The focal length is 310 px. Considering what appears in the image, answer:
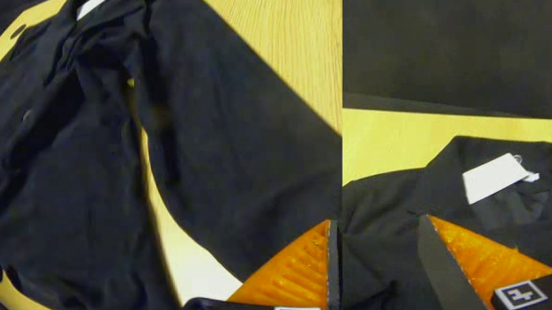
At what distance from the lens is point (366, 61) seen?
530 millimetres

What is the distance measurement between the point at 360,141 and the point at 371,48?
230 millimetres

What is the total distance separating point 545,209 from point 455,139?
0.17 meters

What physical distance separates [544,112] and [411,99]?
26.8cm

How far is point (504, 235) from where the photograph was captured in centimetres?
21.9

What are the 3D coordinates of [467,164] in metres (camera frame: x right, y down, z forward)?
(0.227, 0.018, 0.317)

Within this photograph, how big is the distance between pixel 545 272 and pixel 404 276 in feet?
0.62

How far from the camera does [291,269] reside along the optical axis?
0.10 meters

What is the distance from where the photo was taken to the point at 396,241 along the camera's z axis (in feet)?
0.87

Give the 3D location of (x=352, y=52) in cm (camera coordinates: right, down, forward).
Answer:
(13.9, -21.7, 52.9)

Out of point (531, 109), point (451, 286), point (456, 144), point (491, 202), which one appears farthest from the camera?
point (531, 109)

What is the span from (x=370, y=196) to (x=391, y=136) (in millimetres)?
123

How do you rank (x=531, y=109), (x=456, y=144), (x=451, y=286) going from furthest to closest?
(x=531, y=109) → (x=456, y=144) → (x=451, y=286)

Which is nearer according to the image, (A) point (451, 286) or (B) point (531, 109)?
(A) point (451, 286)

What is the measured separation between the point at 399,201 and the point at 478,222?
0.09m

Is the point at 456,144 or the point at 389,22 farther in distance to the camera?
the point at 389,22

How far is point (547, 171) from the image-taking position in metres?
0.25

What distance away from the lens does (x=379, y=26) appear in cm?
47.6

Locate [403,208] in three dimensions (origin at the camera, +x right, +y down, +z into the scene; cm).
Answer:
(13.0, 6.7, 29.6)

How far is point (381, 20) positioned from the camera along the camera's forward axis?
467 mm

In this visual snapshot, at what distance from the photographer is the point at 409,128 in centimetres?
39.5

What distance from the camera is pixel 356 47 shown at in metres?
0.52

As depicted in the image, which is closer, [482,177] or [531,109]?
[482,177]
